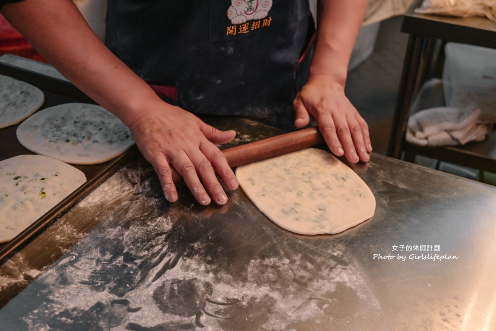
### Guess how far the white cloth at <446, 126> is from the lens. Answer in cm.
139.3 centimeters

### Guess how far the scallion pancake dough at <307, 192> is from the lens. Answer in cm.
94.0 centimeters

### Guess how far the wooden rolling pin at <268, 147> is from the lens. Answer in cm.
96.9 centimeters

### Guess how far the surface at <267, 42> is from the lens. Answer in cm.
102.9 centimeters

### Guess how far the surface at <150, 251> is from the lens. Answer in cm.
84.2 centimeters

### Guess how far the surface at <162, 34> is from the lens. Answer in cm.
97.3 centimeters

